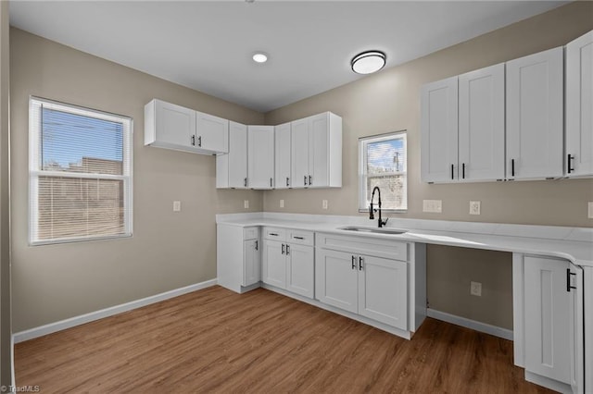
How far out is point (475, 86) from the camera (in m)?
2.28

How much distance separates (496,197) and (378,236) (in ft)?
3.70

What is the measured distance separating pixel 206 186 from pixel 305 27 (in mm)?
2427

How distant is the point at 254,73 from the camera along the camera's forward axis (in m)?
3.27

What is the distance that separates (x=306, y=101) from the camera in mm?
4031

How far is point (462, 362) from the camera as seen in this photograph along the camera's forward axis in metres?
2.07

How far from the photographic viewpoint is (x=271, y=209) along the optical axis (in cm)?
453

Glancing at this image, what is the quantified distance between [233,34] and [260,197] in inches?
104

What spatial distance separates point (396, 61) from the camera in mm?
2998

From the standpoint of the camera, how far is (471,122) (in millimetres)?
2297

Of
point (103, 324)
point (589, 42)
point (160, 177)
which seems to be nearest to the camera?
point (589, 42)

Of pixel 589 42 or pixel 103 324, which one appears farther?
pixel 103 324

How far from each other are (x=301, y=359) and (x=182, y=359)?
955 millimetres

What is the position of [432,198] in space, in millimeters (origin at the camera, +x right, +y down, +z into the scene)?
(1442, 15, 2814)

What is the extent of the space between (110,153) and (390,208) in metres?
3.27

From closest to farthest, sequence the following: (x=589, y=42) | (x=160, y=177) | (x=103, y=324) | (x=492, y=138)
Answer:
(x=589, y=42) < (x=492, y=138) < (x=103, y=324) < (x=160, y=177)

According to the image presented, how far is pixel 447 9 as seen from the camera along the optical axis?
2217mm

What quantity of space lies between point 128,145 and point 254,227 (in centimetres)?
181

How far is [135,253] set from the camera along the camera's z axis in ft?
10.3

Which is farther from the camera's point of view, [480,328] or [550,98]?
[480,328]

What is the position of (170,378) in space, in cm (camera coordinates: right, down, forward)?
(-91, 131, 191)

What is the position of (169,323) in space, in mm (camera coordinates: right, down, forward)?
(-1317, 1308, 2740)

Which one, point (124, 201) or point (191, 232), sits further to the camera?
point (191, 232)
